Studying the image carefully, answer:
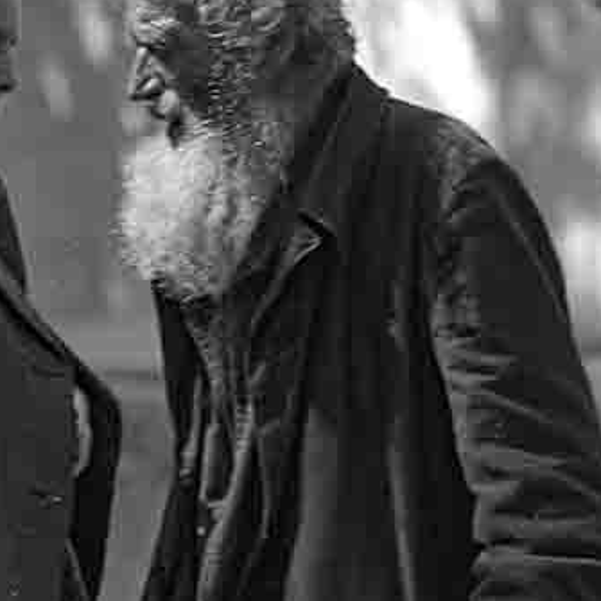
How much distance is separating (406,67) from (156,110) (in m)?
9.11

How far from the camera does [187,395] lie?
14.4ft

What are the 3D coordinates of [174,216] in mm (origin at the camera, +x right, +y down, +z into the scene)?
(-142, -95, 4304)

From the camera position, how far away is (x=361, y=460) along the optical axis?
4.18 metres

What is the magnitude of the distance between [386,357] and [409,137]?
26 centimetres

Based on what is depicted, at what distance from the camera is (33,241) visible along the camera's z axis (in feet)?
47.5

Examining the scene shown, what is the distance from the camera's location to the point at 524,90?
13.2m

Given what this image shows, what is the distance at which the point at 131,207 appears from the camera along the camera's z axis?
4.41 metres

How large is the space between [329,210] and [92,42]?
34.1 feet

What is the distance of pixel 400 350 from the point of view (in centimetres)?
419

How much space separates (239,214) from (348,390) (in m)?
0.24

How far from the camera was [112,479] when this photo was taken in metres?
4.64

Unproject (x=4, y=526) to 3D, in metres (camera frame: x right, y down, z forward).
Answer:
(-0.34, 0.26, 4.34)

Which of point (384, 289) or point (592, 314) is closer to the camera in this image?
point (384, 289)

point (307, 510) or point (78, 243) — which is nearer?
point (307, 510)

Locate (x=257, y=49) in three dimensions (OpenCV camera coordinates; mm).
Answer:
(-48, -279, 4247)

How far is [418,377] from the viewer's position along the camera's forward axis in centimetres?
419

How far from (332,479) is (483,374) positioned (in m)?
0.21

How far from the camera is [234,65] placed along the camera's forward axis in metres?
4.26

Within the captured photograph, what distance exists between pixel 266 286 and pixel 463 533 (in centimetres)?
36
